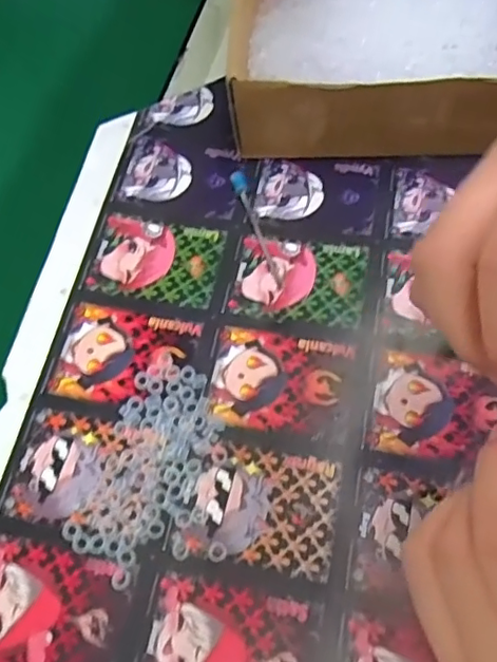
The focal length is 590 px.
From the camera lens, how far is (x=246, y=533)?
0.311 m

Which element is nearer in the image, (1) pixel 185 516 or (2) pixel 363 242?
(1) pixel 185 516

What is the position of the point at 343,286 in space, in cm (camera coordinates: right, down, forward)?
(5.8, -2.8, 35.8)

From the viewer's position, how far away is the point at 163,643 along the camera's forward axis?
295mm

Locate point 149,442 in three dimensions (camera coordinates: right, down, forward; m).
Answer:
(-0.054, 0.060, 0.331)

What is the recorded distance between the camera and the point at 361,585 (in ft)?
0.975

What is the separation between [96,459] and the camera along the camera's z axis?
0.332 metres

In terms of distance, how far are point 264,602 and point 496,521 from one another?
16.9cm

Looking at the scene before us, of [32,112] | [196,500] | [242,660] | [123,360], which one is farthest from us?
[32,112]

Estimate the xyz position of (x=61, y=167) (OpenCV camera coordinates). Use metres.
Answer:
(-0.322, -0.283, 1.010)

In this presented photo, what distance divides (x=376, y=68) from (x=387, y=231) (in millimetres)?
105

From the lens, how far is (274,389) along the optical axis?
338 mm

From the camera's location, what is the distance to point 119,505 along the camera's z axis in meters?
0.320

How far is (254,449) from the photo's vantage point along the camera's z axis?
327 millimetres

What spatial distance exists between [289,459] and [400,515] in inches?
2.45

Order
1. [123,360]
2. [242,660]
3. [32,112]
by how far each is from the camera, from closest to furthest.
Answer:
[242,660]
[123,360]
[32,112]

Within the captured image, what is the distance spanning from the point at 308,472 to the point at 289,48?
277 mm

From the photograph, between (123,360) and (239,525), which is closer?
(239,525)

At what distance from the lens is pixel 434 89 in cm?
33.3

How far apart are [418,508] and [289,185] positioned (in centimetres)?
21.4

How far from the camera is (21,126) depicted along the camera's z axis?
3.018ft

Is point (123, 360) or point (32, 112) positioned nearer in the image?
point (123, 360)

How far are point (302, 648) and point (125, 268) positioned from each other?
230 mm
